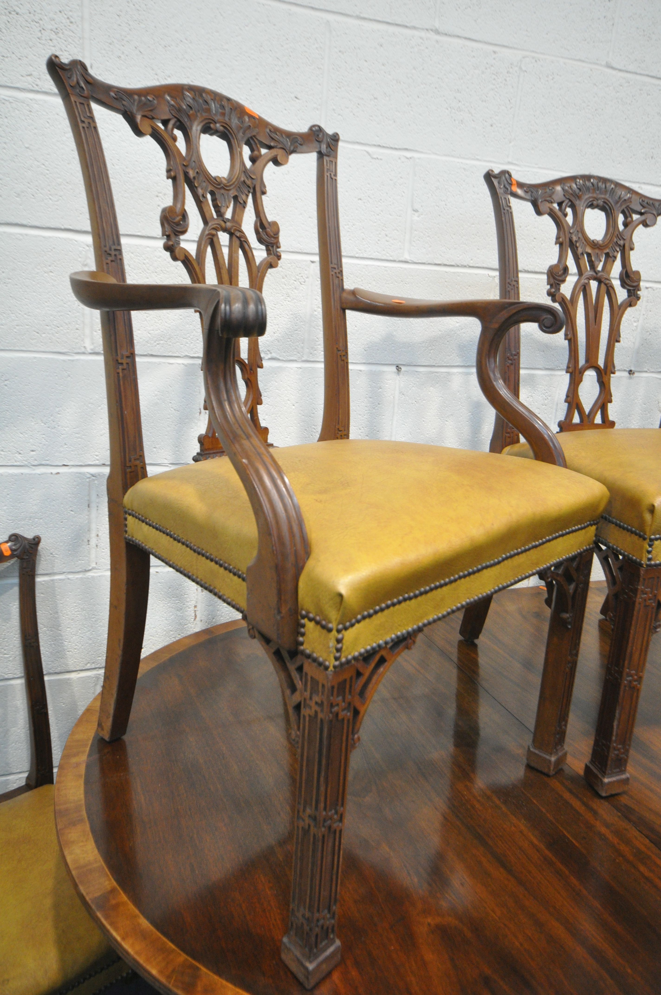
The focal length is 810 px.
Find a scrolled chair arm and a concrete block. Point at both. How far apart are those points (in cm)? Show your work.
Scrolled chair arm: pixel (231, 434), depth ≈ 94.7 cm
Concrete block: pixel (419, 92), depth ≈ 177.8 cm
Offset in the image plane ≈ 87.1 cm
Depth offset = 177.8 − 94.7 = 83.1 cm
Total distance = √(offset in the image plane² + depth offset²) = √(87.1² + 83.1²) = 120.4 cm
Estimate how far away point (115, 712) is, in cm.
129.6
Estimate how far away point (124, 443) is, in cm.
123.7
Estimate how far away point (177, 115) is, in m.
1.302
